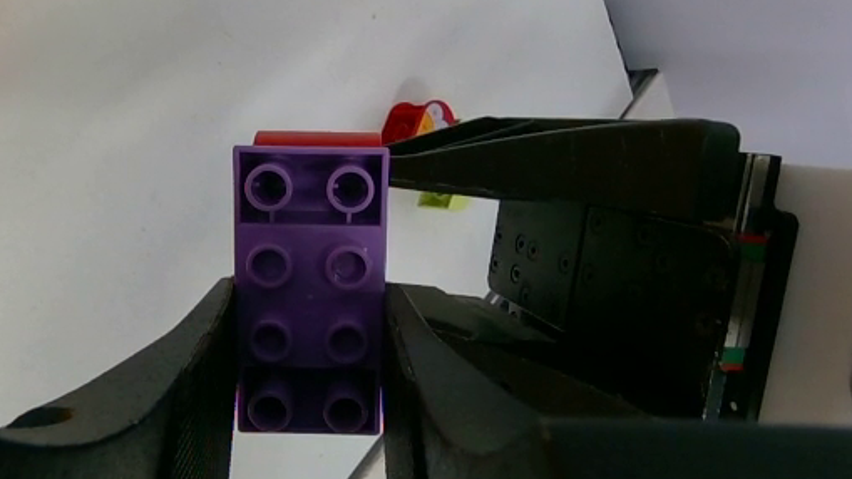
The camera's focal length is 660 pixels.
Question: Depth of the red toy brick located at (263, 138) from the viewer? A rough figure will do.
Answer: Approx. 0.14 m.

